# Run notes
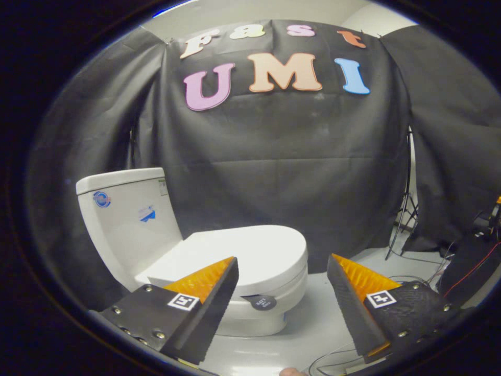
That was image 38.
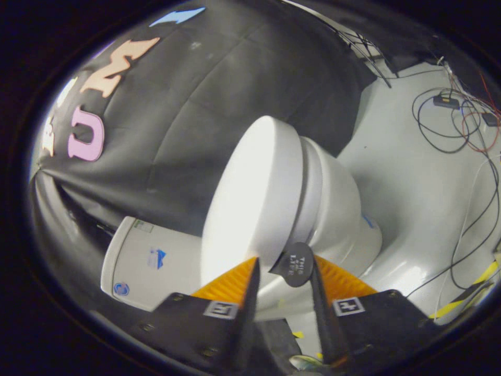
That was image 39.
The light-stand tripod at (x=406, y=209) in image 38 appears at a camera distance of 0.72 metres.
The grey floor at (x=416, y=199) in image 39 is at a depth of 0.33 metres.
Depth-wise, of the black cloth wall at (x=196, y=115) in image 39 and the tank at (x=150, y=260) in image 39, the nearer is the tank.
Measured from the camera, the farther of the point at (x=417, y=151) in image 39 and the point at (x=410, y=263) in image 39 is the point at (x=417, y=151) in image 39.
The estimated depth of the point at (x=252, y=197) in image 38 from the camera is 0.83 metres.
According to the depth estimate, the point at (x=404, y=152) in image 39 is 0.41 metres from the camera.
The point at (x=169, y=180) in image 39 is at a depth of 0.72 metres.
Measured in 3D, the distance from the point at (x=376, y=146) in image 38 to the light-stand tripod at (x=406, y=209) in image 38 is 0.52 metres.
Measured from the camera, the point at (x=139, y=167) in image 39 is 0.67 metres away.
